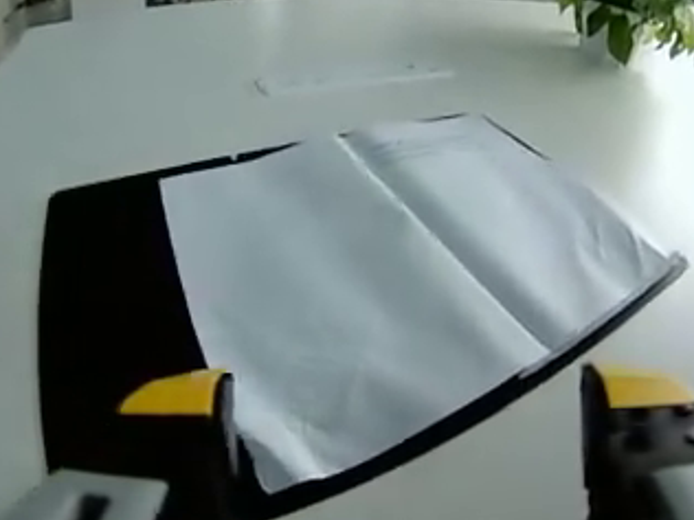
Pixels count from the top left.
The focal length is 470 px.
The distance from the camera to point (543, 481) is 21 centimeters.
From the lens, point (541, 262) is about 32 centimeters away.
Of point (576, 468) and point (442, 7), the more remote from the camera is point (442, 7).
